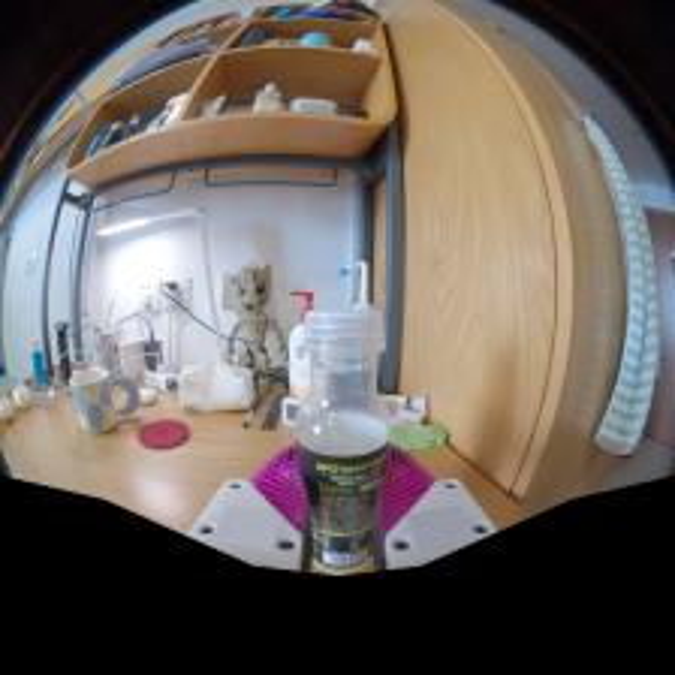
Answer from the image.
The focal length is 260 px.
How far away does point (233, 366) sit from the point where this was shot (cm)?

~45.1 cm

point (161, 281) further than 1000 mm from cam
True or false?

false

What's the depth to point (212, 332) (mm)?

~615 mm

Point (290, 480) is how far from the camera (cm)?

~9.8 cm

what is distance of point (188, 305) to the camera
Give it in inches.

~23.2 in

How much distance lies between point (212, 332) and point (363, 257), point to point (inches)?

~16.6 in

